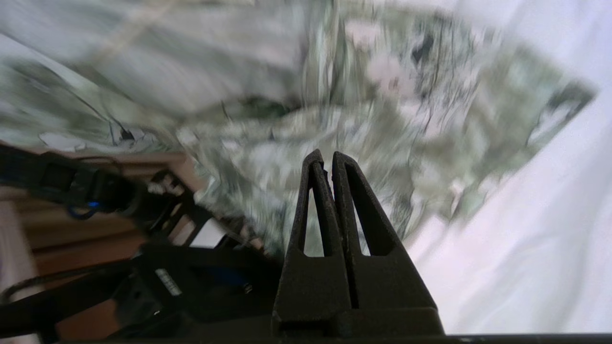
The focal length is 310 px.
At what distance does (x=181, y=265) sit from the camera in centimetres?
37.2

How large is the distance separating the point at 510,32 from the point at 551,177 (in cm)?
14.7

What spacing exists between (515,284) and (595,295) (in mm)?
59

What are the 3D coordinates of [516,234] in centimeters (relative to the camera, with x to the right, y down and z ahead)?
(21.0, 6.4, 30.1)

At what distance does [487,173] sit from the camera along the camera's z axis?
0.315 m

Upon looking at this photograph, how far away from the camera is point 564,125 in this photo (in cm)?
27.3

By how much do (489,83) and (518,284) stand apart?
0.678 feet

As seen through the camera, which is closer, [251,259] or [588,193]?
[588,193]

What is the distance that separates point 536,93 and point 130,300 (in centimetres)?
44.5

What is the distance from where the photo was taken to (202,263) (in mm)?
411

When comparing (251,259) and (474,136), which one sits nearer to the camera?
(474,136)

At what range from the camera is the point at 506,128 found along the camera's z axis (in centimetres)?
30.3

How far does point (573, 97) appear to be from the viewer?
267 mm

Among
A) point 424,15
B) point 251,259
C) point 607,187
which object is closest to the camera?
point 607,187

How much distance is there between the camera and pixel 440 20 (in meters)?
0.338

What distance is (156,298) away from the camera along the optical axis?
0.970 feet

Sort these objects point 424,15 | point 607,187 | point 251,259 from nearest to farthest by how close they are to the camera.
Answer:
point 607,187 < point 424,15 < point 251,259

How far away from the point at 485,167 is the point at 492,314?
0.155m

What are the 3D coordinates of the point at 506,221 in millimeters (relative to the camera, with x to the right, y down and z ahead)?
(203, 51, 307)

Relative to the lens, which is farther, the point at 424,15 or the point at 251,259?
the point at 251,259

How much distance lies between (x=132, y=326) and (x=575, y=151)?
440 mm

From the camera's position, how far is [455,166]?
33.1cm

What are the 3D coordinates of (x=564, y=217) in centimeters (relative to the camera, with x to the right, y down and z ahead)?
(23.9, 4.3, 27.6)
